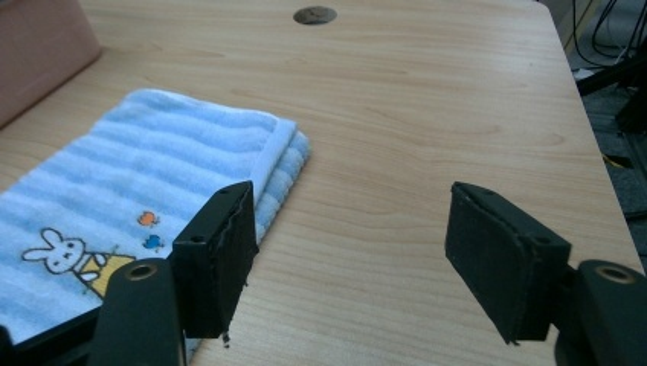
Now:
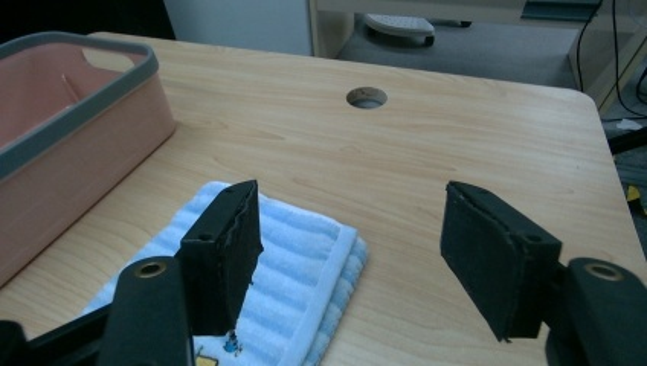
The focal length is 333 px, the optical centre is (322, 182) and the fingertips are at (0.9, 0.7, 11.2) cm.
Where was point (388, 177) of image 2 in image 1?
[335, 83]
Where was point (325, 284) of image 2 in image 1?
[259, 174]
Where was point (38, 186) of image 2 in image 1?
out of view
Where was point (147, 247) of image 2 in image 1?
[56, 156]
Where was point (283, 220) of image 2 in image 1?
[215, 121]
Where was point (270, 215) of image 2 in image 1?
[202, 117]
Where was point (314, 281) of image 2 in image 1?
[248, 173]
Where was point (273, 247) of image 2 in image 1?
[204, 148]
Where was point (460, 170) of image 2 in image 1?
[412, 73]
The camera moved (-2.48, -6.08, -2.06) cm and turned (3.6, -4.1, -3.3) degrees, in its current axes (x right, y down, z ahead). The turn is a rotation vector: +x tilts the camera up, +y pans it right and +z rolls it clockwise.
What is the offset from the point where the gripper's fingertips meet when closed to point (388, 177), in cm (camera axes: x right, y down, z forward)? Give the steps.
In image 1: (335, 83)
Lens distortion: small
Corrected for the turn = (335, 83) rotated by (-3.6, 4.1, 3.3) degrees = (364, 106)
Disparity in y = 106 − 177 = -71 px
Pixels from centre = 106 − 182 = -76 px
Depth = (focal length × move down − pixels from centre × move ahead) ÷ disparity = (333 × (-6.08) − (-76) × (-2.06)) ÷ (-71) = (-2024.64 − 156.56) ÷ (-71) = -2181.2 ÷ (-71) = 30.7 cm
Right of the camera = (x − centre x) × depth ÷ focal length = (388 − 322) × 30.7 ÷ 333 = 6.1 cm
Down from the camera = (y − centre y) × depth ÷ focal length = (177 − 182) × 30.7 ÷ 333 = -0.5 cm
From the fingertips = (right, down, depth) − fingertips = (6.1, -0.5, 30.7) − (0.9, 0.7, 11.2) = (5.2, -1.2, 19.5) cm
Would the fingertips close on that exact spot? no
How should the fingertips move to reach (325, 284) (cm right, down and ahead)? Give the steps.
In image 1: (259, 174)
Lens distortion: small
Corrected for the turn = (259, 174) rotated by (-3.6, 4.1, 3.3) degrees = (283, 192)
Disparity in y = 192 − 284 = -92 px
Pixels from centre = 192 − 182 = 10 px
Depth = (focal length × move down − pixels from centre × move ahead) ÷ disparity = (333 × (-6.08) − 10 × (-2.06)) ÷ (-92) = (-2024.64 − (-20.6)) ÷ (-92) = -2004.04 ÷ (-92) = 21.8 cm
Right of the camera = (x − centre x) × depth ÷ focal length = (325 − 322) × 21.8 ÷ 333 = 0.2 cm
Down from the camera = (y − centre y) × depth ÷ focal length = (284 − 182) × 21.8 ÷ 333 = 6.7 cm
From the fingertips = (right, down, depth) − fingertips = (0.2, 6.7, 21.8) − (0.9, 0.7, 11.2) = (-0.7, 6.0, 10.6) cm
Would the fingertips close on that exact spot? no
